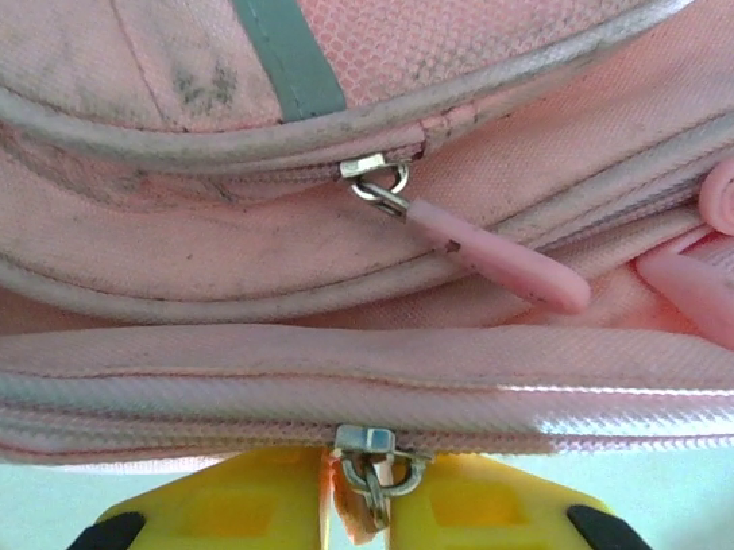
The scene depth at the spot at <599, 298> is 9.5 cm.
The range from the camera to the spot at <97, 76> is 7.6 cm.
Looking through the camera, the spot at <186, 146> is about 7.6 cm away.
Relative to the camera, the spot at <343, 66> sits at a depth of 8.1 cm.
The spot at <89, 533> has a depth from the camera of 6.0 cm.
The scene depth at the spot at <250, 16> is 7.8 cm.
